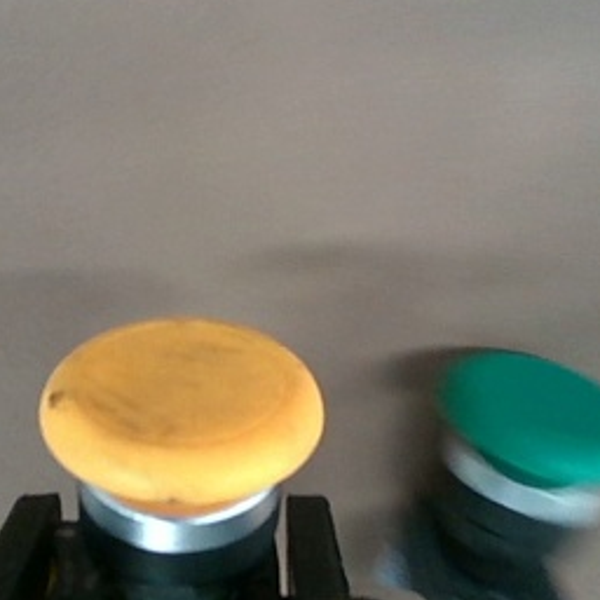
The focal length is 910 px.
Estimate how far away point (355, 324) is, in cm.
18.8
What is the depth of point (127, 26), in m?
0.167
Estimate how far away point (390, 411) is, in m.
0.195
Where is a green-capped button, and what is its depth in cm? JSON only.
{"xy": [554, 427], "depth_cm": 16.8}
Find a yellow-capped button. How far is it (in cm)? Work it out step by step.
Position in the image: (179, 416)
Edges: (41, 417), (322, 417)
Apparent size = 322 − 41 = 281 px
True size ≈ 3.8 cm
Distance from the camera = focal length × true size / apparent size = 910 × 3.8 / 281 = 12.3 cm
